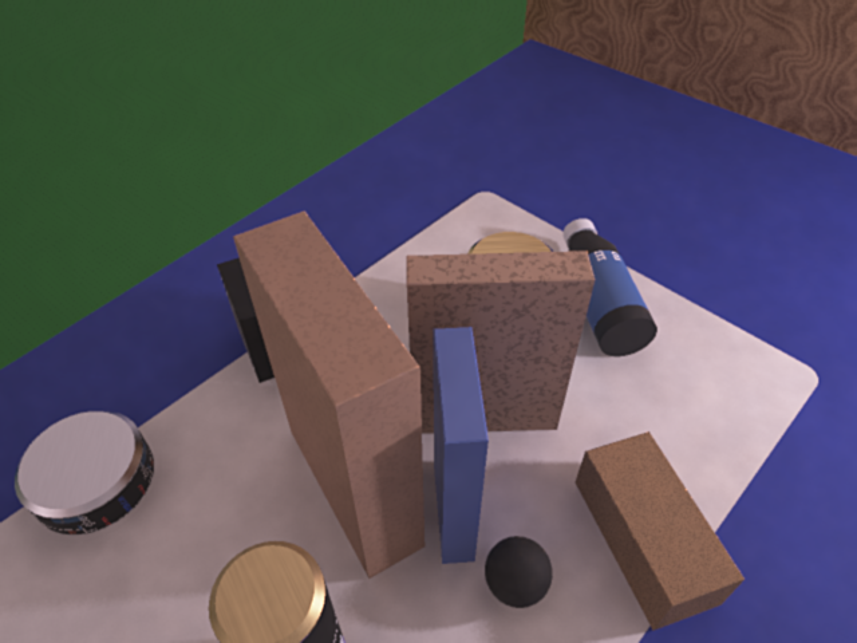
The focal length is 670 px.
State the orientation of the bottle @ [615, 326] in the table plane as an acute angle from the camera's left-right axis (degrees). 81
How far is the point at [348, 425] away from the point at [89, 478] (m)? 0.251
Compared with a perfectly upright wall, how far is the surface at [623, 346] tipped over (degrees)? 0
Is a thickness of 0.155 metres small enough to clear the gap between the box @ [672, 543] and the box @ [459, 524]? nope
